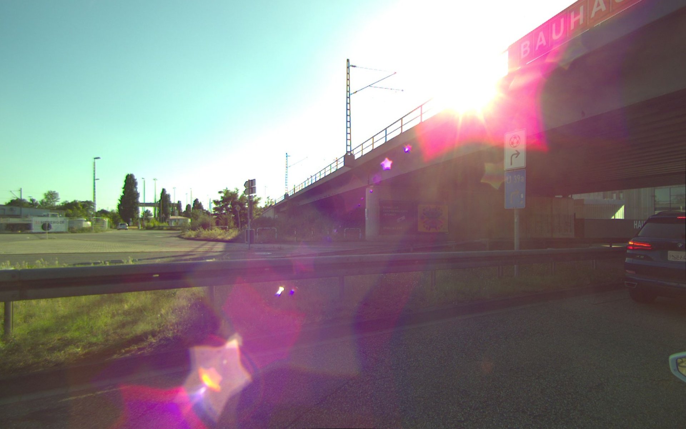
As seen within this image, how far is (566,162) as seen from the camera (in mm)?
21786

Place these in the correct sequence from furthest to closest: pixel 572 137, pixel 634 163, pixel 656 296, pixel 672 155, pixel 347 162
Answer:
pixel 347 162 > pixel 634 163 > pixel 672 155 > pixel 572 137 > pixel 656 296

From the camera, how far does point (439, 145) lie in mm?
21116

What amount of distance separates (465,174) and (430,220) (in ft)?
20.7

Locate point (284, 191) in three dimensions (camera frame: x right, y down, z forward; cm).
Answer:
(-1235, -500, 7083)

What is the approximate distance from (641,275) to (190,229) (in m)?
31.1

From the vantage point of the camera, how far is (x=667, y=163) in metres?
22.1

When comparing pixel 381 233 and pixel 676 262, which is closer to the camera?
pixel 676 262

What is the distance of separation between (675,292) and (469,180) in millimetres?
26167

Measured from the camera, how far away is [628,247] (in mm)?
6472

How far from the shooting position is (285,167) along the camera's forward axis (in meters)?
70.9

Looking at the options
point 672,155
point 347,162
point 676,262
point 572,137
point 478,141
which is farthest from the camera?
point 347,162

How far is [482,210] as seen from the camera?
118 feet

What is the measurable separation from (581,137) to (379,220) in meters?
17.4

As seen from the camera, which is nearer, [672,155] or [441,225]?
[672,155]

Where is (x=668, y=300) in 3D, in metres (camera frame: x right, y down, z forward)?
(6.24, 1.56, 6.80)

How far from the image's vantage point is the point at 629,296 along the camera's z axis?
277 inches

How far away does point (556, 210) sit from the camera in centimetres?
4099

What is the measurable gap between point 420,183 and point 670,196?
2557 inches

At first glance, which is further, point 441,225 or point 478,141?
point 441,225

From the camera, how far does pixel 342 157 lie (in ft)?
98.6

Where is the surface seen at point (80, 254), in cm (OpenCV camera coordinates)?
(-948, 129, 1258)

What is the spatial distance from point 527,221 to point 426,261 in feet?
124
